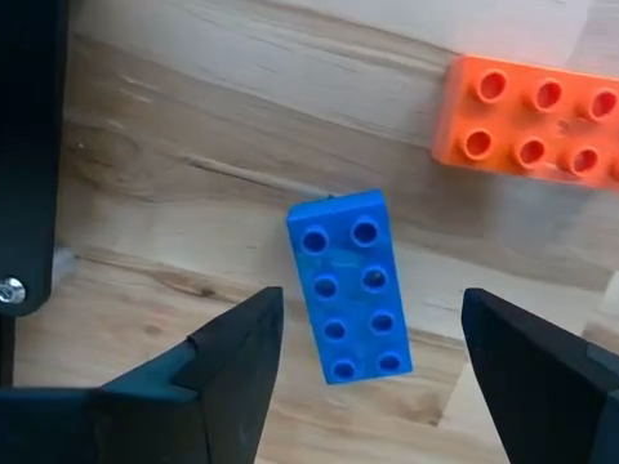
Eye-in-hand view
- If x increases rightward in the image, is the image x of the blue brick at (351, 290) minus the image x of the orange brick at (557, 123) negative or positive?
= negative
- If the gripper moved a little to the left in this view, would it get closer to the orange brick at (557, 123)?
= no
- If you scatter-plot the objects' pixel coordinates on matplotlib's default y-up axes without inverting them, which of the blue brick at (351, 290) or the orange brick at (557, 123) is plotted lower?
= the orange brick
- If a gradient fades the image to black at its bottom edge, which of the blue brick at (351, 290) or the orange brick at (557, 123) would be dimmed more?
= the blue brick
